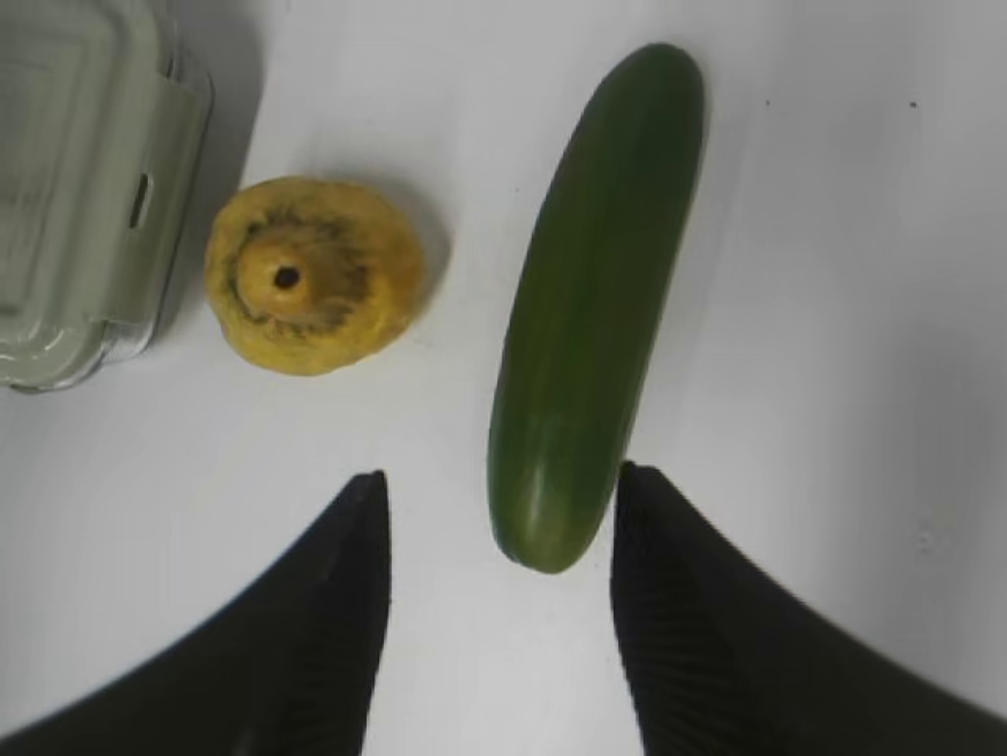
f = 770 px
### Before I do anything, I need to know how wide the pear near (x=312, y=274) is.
7.3 centimetres

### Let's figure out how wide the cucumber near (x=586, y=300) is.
4.8 centimetres

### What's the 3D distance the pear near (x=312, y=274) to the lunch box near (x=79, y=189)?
10.3 centimetres

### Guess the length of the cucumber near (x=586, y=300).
17.9 centimetres

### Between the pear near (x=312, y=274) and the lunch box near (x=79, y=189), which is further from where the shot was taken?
the lunch box

